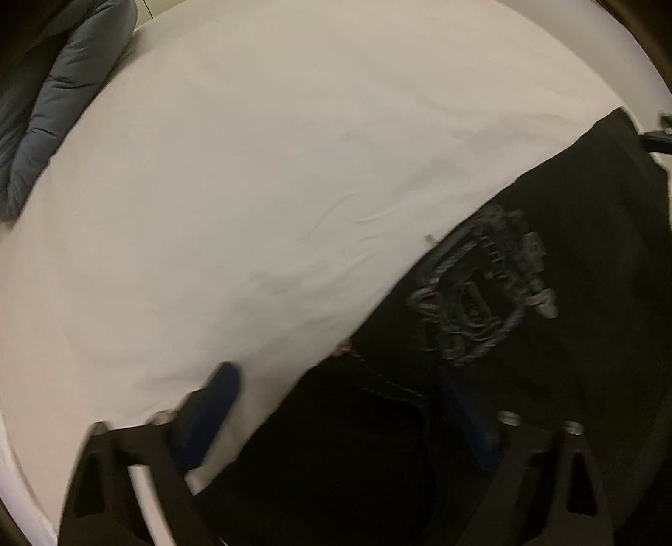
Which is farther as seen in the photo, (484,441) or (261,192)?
(261,192)

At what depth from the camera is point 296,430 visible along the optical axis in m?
0.092

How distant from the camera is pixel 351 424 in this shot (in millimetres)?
93

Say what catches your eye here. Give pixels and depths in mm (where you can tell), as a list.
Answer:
- white bed sheet (249, 166): 137 mm
- grey embroidered emblem (482, 286)

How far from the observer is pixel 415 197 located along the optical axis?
5.17 inches

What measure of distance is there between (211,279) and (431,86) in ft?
0.656

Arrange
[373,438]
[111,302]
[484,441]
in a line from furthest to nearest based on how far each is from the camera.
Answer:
1. [111,302]
2. [373,438]
3. [484,441]

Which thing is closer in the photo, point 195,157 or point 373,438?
point 373,438

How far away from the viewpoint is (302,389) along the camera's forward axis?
11.4cm

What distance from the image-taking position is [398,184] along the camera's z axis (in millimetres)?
132

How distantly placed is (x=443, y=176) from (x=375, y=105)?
0.220 feet

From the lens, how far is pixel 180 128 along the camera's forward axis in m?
0.152

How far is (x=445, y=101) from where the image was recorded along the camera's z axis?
0.148 meters

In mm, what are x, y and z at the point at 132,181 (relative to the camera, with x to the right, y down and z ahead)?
(-149, -70, 142)

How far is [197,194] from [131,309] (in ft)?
0.261

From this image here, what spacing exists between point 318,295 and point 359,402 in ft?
0.169

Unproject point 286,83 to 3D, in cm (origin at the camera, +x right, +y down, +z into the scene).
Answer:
(-3.6, -14.0, 15.6)

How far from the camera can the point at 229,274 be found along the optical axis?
0.408 feet
